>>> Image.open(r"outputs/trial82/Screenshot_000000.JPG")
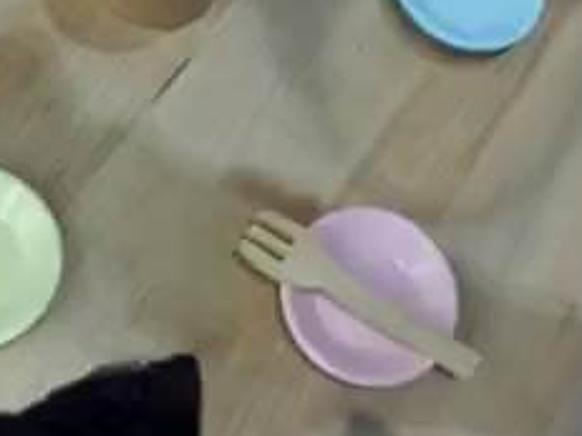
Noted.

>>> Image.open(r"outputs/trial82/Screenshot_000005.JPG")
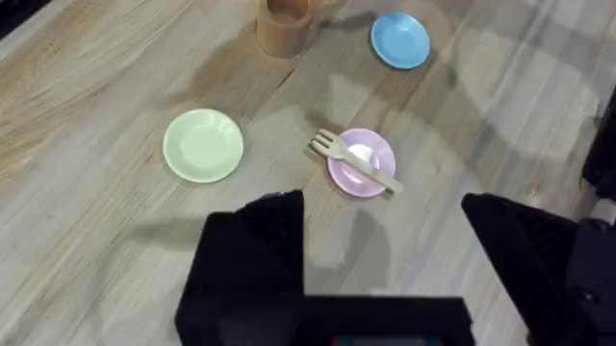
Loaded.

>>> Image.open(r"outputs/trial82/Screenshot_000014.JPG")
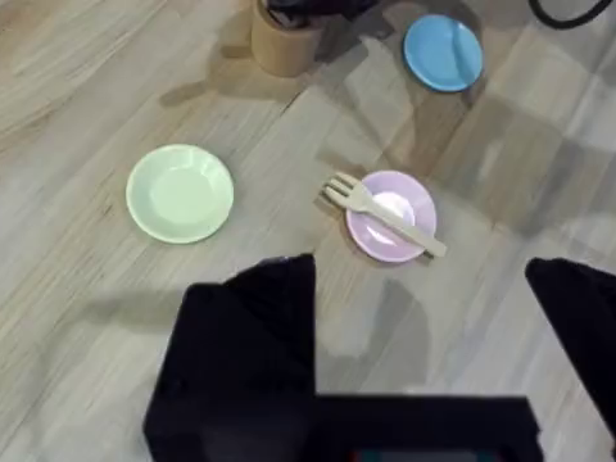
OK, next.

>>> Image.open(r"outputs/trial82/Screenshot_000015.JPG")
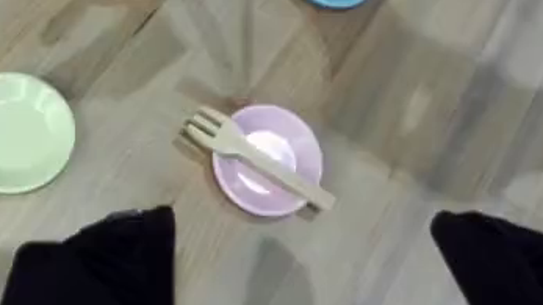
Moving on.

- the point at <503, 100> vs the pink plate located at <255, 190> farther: the point at <503, 100>
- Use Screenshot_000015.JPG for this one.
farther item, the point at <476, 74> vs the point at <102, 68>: the point at <476, 74>
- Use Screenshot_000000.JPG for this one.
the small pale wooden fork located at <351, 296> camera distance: 38.7 centimetres
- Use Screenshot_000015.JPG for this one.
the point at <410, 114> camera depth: 46.2 centimetres
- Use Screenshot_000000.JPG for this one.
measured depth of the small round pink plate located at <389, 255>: 40.9 centimetres
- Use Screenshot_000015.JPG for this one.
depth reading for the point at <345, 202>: 42.1 centimetres
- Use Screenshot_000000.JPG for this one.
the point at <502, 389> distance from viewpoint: 41.1 centimetres
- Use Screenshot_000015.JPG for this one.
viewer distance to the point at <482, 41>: 50.7 centimetres
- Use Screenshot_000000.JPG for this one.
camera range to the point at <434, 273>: 40.9 centimetres
